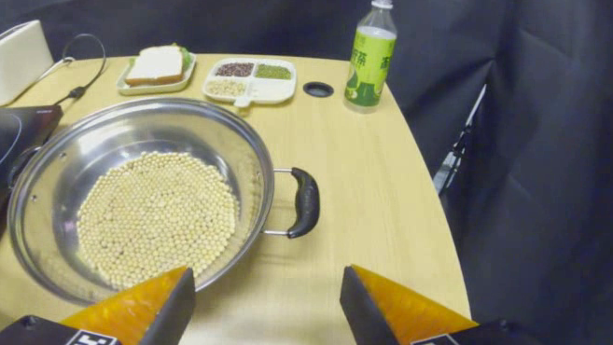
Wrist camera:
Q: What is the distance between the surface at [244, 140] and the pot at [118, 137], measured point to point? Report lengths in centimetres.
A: ~18 cm
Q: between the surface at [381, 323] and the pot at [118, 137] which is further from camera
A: the pot at [118, 137]
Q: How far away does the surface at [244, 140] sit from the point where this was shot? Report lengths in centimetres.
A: ~31 cm
